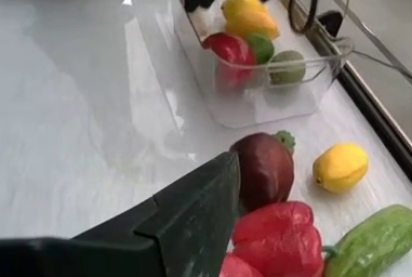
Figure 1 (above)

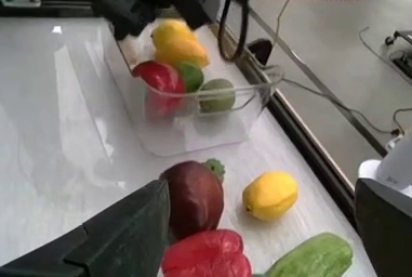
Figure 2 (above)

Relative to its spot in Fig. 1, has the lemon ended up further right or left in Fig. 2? Left.
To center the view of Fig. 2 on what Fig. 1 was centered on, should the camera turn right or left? Left.
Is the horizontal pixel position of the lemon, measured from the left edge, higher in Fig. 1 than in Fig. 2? Yes.
